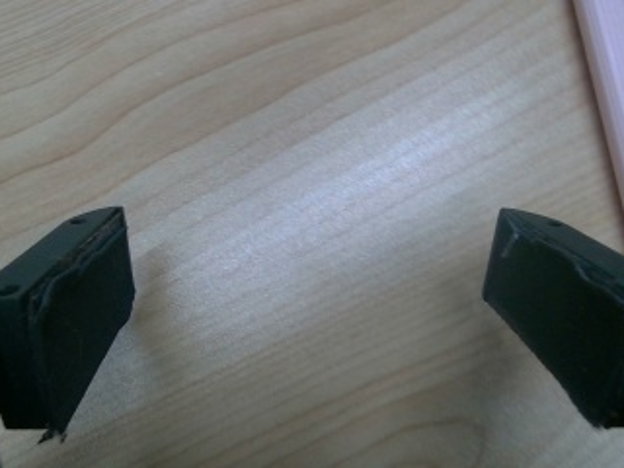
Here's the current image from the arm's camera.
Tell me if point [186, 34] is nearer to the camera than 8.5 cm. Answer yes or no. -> no
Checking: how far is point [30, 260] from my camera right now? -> 6.7 cm
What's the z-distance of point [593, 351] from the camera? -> 6.9 cm
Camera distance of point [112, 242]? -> 8.1 cm
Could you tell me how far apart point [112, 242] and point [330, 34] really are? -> 9.2 cm
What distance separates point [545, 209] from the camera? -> 11.9 cm
